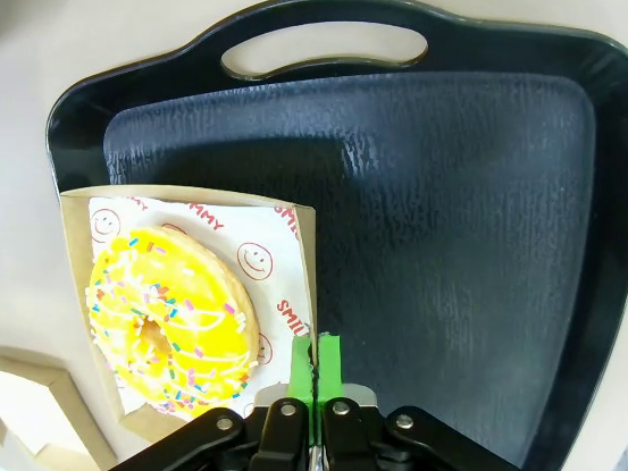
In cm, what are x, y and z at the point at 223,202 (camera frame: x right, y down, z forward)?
(-3.2, -1.2, 14.2)

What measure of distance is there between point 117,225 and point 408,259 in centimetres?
13.2

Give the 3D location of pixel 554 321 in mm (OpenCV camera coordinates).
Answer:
(131, 46, 195)

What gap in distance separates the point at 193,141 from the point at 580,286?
210 millimetres

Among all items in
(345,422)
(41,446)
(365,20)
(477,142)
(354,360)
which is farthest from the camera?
(41,446)

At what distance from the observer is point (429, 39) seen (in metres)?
0.142

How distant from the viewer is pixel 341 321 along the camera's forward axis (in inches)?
8.44

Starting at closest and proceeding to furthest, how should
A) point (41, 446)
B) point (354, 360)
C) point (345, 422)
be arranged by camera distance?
point (345, 422)
point (354, 360)
point (41, 446)

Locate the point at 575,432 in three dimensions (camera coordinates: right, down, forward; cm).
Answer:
(15.7, 11.7, 19.2)

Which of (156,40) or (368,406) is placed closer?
(368,406)

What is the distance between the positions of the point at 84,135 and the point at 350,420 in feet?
0.615

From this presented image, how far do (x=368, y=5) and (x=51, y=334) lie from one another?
0.309 m

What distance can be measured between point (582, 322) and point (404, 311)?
0.099 meters

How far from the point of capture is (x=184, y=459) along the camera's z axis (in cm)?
8.2

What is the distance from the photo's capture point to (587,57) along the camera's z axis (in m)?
0.132

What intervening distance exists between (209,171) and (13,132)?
0.478 feet

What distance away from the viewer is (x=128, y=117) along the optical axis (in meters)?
0.191

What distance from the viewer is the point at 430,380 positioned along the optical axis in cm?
22.1

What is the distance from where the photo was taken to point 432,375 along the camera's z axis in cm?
21.9

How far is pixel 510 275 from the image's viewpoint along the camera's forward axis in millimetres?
189

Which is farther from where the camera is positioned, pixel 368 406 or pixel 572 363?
pixel 572 363

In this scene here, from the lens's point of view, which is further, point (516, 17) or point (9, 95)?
point (9, 95)

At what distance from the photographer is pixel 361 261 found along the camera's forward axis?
200mm
